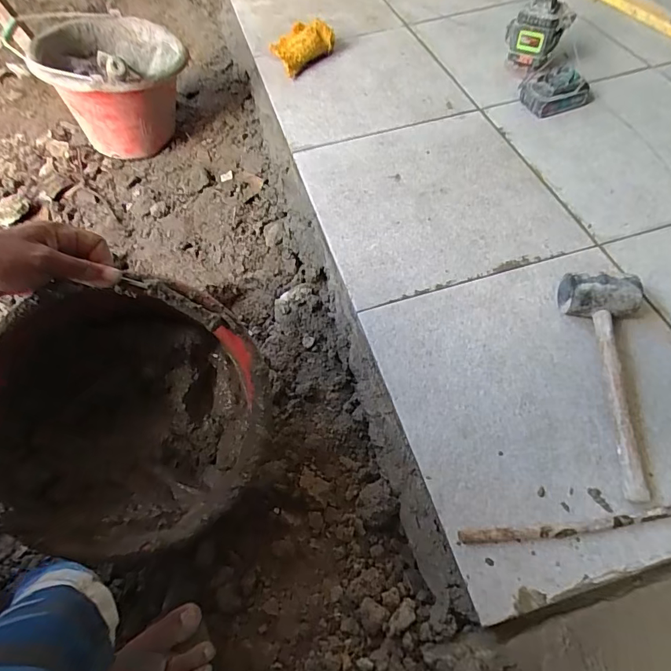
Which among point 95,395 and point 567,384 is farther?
point 567,384

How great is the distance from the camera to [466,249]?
69.6 cm

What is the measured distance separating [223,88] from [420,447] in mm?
1025

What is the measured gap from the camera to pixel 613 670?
1.373 ft

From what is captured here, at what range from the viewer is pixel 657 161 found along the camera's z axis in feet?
2.557

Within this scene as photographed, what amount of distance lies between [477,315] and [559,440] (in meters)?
0.194

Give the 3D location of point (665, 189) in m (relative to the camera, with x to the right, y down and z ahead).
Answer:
(0.568, -0.253, 0.748)

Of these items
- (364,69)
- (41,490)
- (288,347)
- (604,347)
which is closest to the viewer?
(41,490)

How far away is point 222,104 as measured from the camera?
3.507 feet

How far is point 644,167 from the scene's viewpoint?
0.773 m

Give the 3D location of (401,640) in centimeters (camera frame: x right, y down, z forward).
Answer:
(7.0, 32.3, 46.1)

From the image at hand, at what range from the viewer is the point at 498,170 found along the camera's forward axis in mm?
805

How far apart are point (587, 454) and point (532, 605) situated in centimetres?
18.2

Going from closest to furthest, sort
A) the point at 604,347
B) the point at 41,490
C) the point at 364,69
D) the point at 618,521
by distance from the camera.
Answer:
the point at 41,490 → the point at 618,521 → the point at 604,347 → the point at 364,69

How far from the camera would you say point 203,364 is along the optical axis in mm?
526

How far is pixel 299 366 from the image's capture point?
0.663m

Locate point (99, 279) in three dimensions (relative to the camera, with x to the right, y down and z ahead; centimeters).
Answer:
(-22.8, -5.4, 41.0)

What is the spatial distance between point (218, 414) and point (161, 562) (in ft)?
0.662

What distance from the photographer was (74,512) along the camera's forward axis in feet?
1.384

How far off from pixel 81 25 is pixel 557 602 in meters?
1.316

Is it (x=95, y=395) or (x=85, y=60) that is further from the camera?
(x=85, y=60)

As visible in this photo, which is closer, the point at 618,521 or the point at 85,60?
the point at 618,521

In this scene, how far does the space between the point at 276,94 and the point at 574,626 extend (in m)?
1.089
